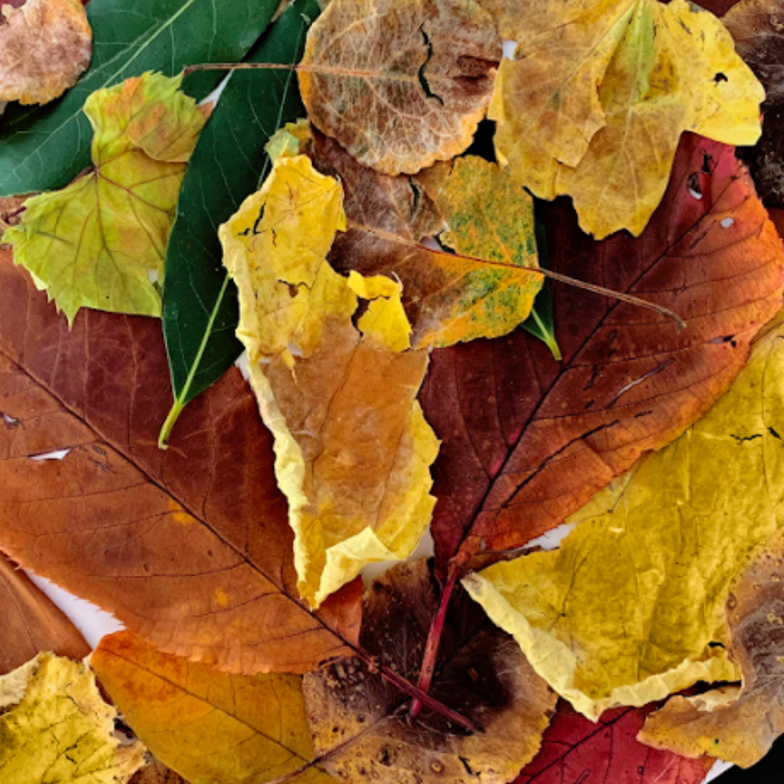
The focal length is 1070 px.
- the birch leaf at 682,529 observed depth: 0.170 m
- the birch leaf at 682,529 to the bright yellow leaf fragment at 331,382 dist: 0.061 m
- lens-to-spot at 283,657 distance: 0.172 m
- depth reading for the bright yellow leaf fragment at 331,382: 0.163 m
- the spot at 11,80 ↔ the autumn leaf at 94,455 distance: 0.062 m
